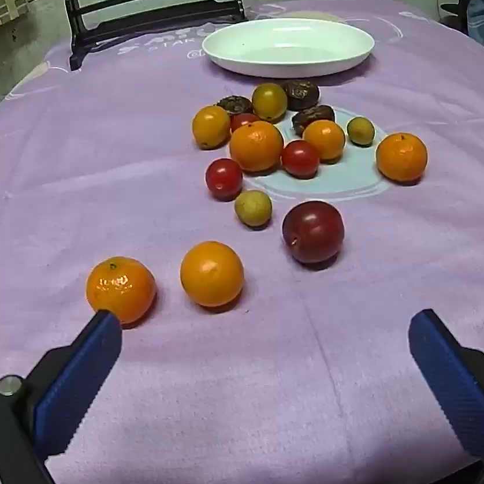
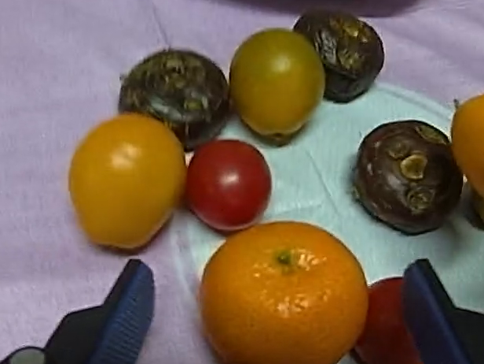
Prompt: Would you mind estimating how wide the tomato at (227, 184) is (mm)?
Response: ~26 millimetres

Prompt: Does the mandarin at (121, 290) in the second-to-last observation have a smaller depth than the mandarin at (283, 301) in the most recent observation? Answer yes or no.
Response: no

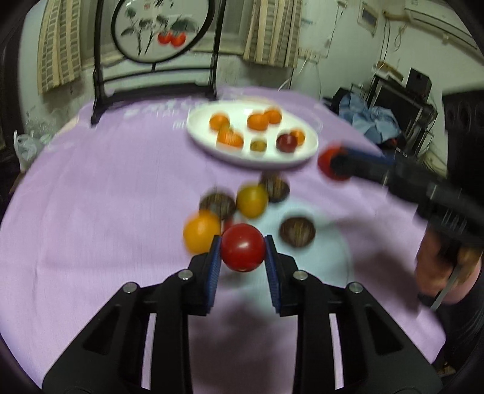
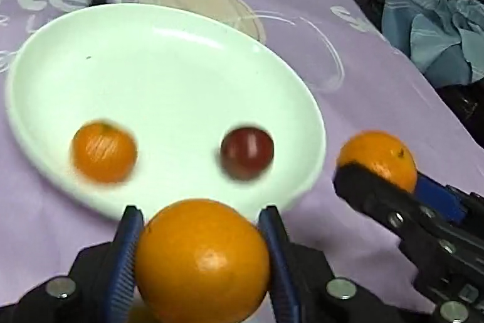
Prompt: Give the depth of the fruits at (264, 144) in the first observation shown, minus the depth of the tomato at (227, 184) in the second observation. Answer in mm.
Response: 130 millimetres

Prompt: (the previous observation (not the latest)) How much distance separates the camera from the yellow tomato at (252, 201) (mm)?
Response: ~195 millimetres

